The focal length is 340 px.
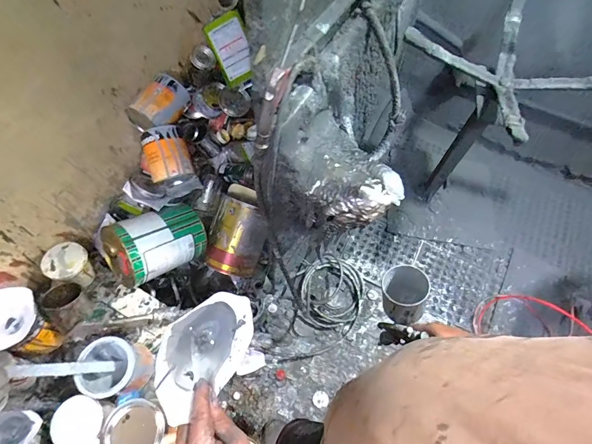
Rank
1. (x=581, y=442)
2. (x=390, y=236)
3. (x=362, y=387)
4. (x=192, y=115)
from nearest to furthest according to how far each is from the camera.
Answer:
(x=581, y=442) < (x=362, y=387) < (x=192, y=115) < (x=390, y=236)

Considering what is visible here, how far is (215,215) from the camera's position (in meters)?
0.953

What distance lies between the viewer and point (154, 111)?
0.861m

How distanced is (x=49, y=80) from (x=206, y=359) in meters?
0.649

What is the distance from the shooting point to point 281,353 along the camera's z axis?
4.464 ft

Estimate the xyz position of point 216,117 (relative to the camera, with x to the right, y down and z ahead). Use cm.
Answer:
(-24.1, -31.5, 102.4)

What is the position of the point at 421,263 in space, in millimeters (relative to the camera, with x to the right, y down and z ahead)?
(597, 194, 1613)

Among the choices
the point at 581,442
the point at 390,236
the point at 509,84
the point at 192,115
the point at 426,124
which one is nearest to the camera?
the point at 581,442

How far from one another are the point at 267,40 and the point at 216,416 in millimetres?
517

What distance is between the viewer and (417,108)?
204.2 centimetres

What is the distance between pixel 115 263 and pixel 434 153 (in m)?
1.804

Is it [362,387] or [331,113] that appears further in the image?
[331,113]

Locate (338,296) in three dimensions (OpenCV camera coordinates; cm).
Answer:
(18.6, 32.7, 148.9)

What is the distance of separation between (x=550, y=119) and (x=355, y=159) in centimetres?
152.4

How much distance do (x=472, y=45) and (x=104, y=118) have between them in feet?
5.285

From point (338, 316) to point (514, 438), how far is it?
1.252m

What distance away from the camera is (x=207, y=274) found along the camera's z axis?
110.8 centimetres

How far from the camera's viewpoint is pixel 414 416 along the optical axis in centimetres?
28.3

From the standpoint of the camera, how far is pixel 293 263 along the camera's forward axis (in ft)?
5.004

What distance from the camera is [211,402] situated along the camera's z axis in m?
0.386

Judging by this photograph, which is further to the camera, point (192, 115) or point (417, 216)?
point (417, 216)

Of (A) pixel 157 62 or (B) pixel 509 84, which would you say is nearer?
(A) pixel 157 62

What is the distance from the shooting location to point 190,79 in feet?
3.231
